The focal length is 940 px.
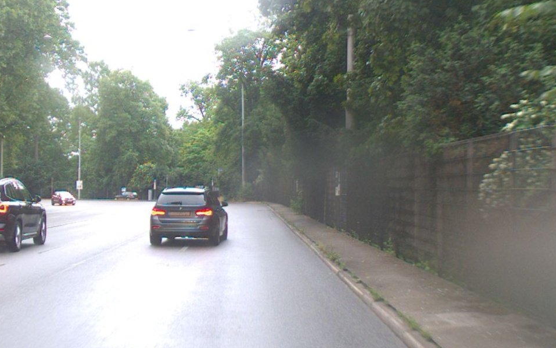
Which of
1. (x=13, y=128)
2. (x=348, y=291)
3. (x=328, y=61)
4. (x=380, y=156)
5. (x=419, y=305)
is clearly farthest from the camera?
(x=13, y=128)

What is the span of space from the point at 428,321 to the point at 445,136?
5.18 metres

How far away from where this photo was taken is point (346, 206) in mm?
27763

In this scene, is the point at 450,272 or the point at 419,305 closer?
the point at 419,305

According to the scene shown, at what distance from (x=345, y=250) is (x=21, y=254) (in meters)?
7.03

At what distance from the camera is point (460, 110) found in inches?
599

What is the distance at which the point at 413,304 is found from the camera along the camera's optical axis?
11.1 metres

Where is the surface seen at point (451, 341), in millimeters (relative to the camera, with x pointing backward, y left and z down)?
(-8583, -1572, 1447)

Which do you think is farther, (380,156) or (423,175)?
(380,156)

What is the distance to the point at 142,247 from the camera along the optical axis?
2294 centimetres

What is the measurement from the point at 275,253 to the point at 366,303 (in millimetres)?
9025

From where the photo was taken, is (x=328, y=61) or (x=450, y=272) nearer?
(x=450, y=272)

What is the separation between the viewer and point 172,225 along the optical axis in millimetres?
23304

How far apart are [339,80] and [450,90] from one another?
14940 millimetres

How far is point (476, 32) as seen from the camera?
50.0 ft

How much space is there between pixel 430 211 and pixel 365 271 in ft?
4.61

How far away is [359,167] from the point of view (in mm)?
25033

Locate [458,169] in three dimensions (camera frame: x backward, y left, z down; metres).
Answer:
(-13.34, -2.55, -0.07)

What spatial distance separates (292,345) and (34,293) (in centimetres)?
524

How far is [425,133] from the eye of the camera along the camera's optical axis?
14.7 metres

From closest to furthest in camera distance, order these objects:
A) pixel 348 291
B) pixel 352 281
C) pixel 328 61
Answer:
pixel 348 291, pixel 352 281, pixel 328 61

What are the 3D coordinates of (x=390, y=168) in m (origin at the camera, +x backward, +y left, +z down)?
(-19.82, -2.35, -0.11)

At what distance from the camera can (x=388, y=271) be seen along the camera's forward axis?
15216 millimetres
